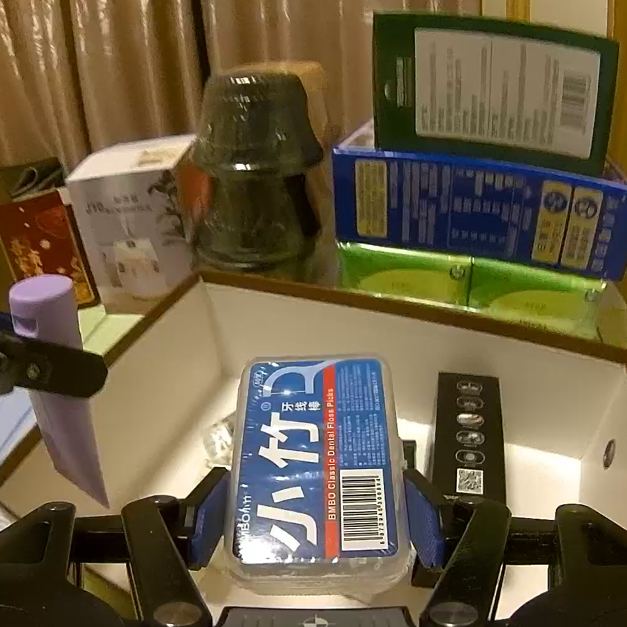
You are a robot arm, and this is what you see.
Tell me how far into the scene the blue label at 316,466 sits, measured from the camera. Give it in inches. 5.2 inches.
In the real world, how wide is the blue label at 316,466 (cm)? 4.3 centimeters.
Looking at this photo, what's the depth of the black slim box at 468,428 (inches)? 10.9 inches.
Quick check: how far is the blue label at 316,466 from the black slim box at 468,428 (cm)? 17.3 centimeters.
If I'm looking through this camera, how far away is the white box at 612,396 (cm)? 28.5 centimeters.
